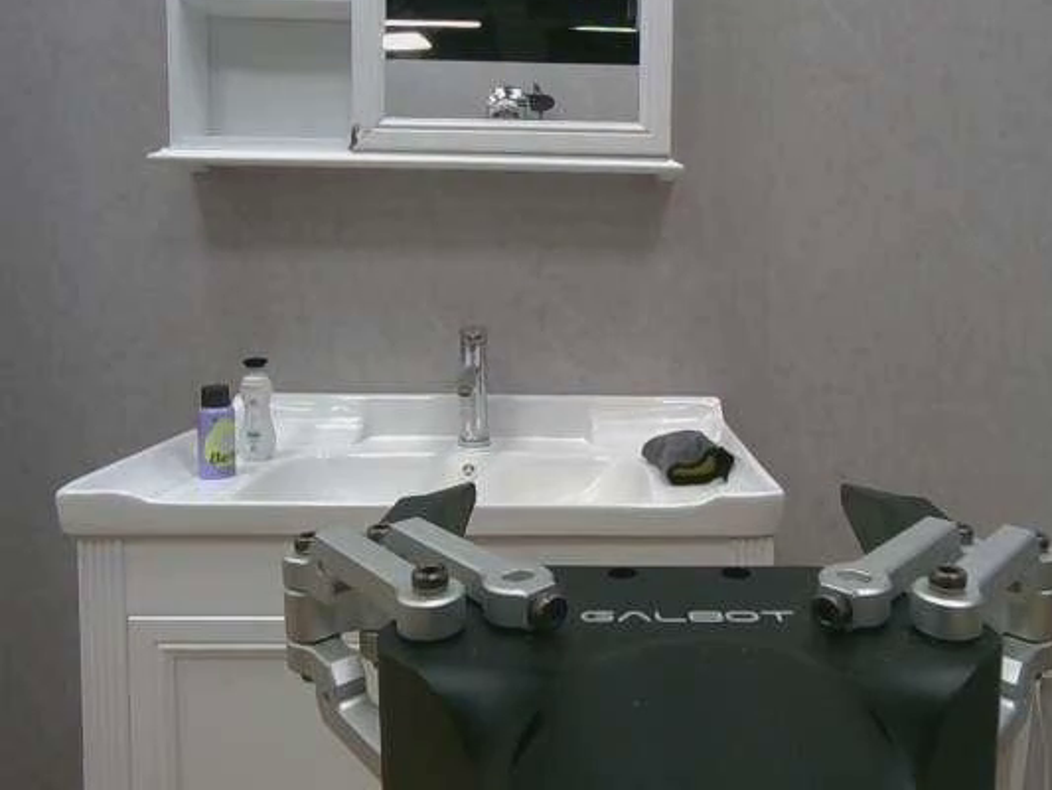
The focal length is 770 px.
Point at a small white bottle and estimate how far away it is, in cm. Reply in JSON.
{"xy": [257, 386], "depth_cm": 101.3}
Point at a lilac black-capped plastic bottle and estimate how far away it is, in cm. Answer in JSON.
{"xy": [218, 419], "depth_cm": 92.3}
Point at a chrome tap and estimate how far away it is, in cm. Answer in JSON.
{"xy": [470, 384], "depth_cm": 110.4}
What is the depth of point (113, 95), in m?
1.113
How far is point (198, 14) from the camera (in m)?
1.073
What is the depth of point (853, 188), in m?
1.149
